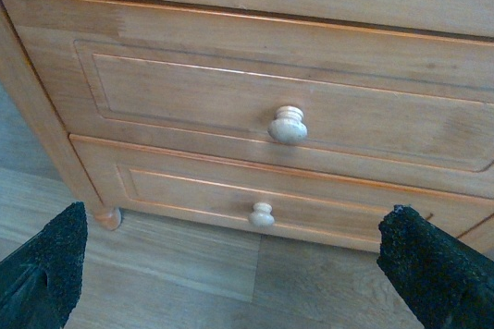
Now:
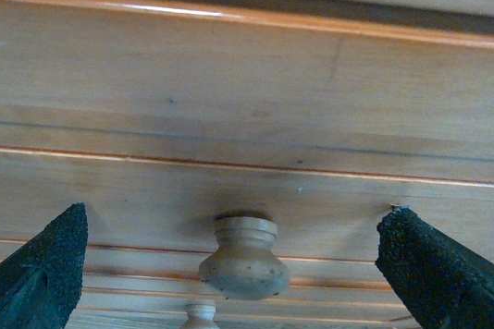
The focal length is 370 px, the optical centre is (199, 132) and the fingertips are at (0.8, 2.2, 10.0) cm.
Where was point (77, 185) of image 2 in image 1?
[220, 85]
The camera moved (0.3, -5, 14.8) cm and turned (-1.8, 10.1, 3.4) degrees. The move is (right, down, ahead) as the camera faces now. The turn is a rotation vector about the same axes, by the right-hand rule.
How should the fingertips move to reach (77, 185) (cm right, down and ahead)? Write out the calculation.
Same point in image 1: (220, 85)
Lens distortion: small
Corrected for the turn = (220, 85) rotated by (1.8, -10.1, -3.4) degrees = (151, 74)
Parallax in y = 74 - 185 = -111 px
Pixels from centre = 74 - 132 = -58 px
Depth = (focal length · move down - pixels from centre · move ahead) / parallax = (370 · (-5) - (-58) · 14.8) / (-111) = (-1850 - (-858.4)) / (-111) = -991.6 / (-111) = 8.9 cm
Right of the camera = (x - centre x) · depth / focal length = (77 - 199) · 8.9 / 370 = -2.9 cm
Down from the camera = (y - centre y) · depth / focal length = (185 - 132) · 8.9 / 370 = 1.3 cm
Offset = (right, down, depth) - fingertips = (-2.9, 1.3, 8.9) - (0.8, 2.2, 10.0) = (-3.7, -0.9, -1.1) cm
Would closing now pinch that exact spot? maybe
